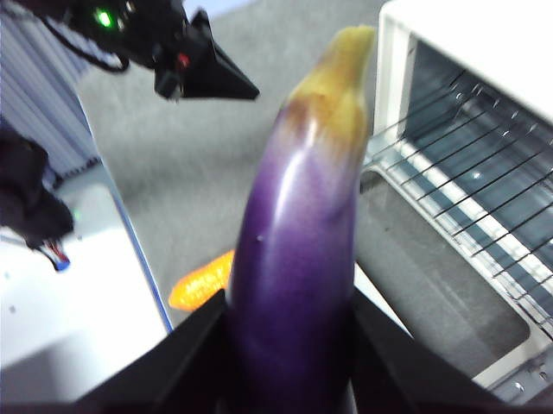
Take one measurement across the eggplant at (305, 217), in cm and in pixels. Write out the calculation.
Actual size ≈ 2.7 cm
Endpoints: (245, 212), (354, 222)
Apparent size = √((354 − 245)² + (222 − 212)²) = 109 px
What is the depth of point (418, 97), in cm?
40.1
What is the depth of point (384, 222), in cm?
44.7
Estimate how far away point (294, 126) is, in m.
0.093
